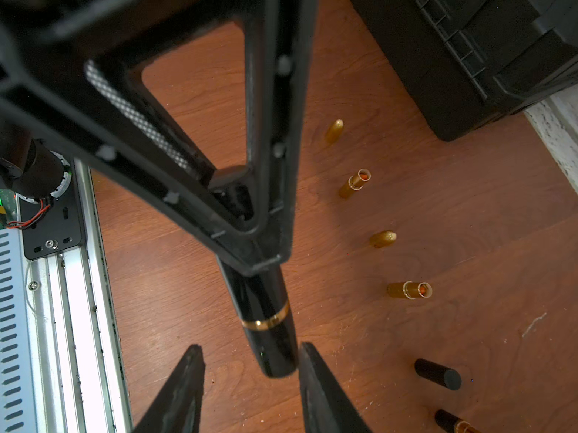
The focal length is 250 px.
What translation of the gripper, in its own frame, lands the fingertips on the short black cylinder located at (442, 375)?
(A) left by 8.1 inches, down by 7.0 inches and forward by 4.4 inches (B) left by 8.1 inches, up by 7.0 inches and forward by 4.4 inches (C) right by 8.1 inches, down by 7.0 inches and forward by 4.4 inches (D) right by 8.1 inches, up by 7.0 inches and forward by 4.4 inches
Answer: C
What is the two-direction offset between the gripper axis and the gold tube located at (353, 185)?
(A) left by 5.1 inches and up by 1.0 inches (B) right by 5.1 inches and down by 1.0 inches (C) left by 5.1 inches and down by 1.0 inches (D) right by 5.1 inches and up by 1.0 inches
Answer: B
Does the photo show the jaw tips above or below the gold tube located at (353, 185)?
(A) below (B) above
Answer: A
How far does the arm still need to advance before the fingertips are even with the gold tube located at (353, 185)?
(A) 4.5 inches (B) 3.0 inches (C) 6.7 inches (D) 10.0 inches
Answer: D
